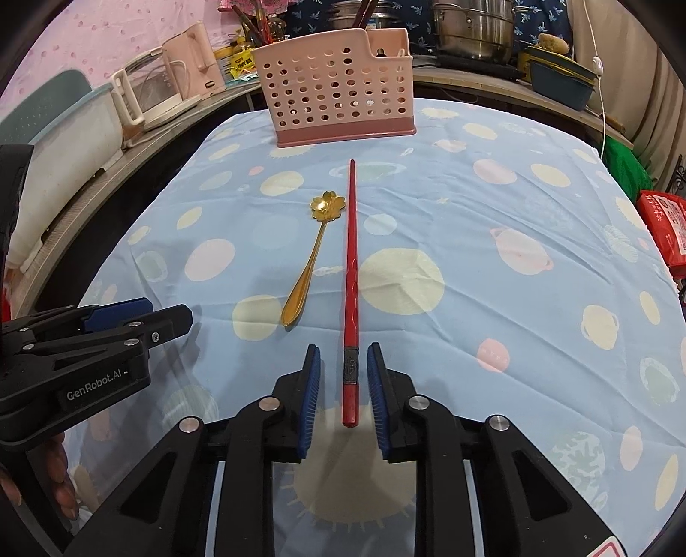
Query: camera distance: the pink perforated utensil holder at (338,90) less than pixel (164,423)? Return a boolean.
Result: False
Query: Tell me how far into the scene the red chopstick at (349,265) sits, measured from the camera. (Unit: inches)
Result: 6.7
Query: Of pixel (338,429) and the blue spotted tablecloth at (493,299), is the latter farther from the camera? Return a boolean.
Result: True
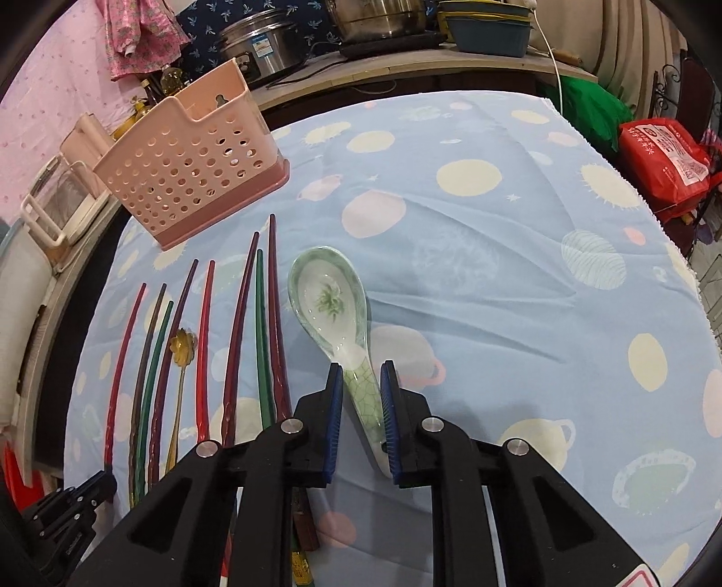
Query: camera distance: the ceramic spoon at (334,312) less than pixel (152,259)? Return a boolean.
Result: True
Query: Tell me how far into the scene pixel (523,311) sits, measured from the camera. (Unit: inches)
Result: 5.0
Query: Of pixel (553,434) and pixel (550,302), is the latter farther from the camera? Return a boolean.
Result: True
